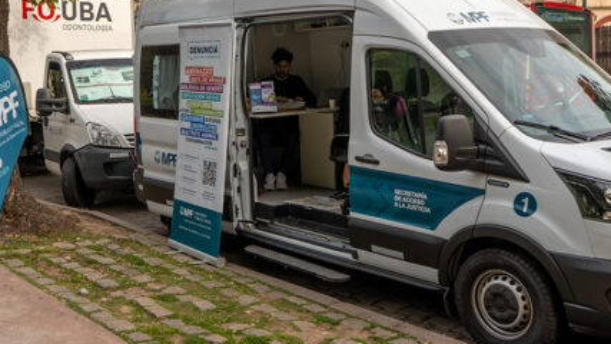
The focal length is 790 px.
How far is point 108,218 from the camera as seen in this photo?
9.52 meters

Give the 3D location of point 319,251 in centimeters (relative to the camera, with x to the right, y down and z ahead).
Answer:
(12, 67, 668)

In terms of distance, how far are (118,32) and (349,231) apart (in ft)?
28.6

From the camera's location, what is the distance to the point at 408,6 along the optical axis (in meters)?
5.87

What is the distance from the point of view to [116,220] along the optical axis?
31.1 ft

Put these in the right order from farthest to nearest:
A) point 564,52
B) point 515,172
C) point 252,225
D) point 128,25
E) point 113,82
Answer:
1. point 128,25
2. point 113,82
3. point 252,225
4. point 564,52
5. point 515,172

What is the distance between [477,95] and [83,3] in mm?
9612

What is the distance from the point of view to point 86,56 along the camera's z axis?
11.7m

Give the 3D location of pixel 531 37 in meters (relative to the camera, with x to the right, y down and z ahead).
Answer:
(1.68, -1.00, 5.98)

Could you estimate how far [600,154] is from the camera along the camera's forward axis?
194 inches

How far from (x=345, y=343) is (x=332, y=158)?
232 centimetres

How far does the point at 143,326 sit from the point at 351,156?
203 cm

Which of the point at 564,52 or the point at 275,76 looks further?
the point at 275,76

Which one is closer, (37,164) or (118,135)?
(118,135)

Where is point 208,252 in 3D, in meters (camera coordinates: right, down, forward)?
(-0.92, 0.77, 7.42)

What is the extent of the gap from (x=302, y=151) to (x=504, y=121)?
3770 millimetres

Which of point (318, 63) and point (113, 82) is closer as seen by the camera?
point (318, 63)

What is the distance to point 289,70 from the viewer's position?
8.67m

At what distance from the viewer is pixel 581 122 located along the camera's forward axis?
5.43 metres

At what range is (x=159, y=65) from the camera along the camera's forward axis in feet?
27.6

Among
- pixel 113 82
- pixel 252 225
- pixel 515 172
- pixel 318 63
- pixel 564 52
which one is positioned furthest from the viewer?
pixel 113 82

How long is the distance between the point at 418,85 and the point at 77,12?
903 centimetres

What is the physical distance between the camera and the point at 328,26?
8489 mm
